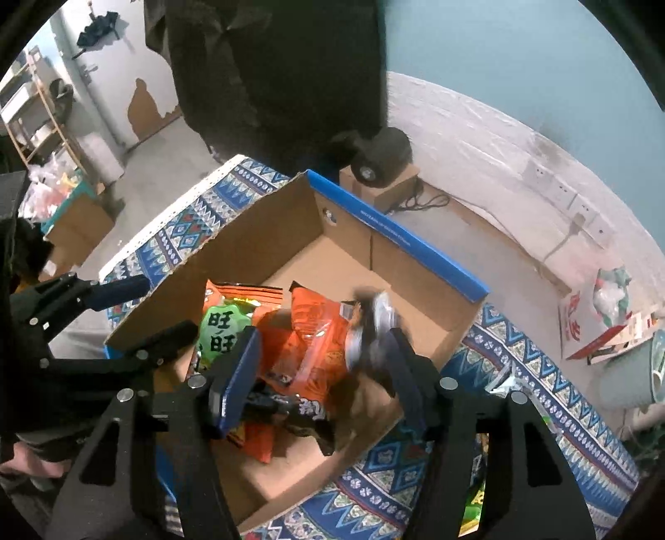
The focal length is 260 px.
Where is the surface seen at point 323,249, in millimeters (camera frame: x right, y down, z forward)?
(2, -25, 343)

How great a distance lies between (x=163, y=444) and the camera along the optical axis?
0.158 m

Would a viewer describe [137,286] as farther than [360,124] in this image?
No

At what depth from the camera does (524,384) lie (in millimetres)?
200

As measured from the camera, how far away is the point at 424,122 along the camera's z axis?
67.6 centimetres

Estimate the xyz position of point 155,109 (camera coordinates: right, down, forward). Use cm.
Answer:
(-147.1, -140.8, 158.0)

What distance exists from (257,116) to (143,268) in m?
0.408

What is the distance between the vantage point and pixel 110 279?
35.9 centimetres

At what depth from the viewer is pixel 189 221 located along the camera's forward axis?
417 millimetres

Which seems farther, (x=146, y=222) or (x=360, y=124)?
(x=146, y=222)

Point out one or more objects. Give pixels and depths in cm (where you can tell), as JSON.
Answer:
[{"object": "box", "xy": [395, 241], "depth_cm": 22.8}, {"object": "blurred dark packet", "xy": [370, 328]}, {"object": "orange bag", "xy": [312, 341], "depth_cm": 20.8}]

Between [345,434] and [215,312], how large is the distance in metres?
0.178

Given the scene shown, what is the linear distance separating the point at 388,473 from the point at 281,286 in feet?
0.832

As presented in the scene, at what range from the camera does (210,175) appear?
466 millimetres

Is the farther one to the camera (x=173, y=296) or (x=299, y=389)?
(x=173, y=296)

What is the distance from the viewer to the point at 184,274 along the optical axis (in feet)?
0.763

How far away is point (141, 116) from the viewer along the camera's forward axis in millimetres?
1526

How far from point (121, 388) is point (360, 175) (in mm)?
779
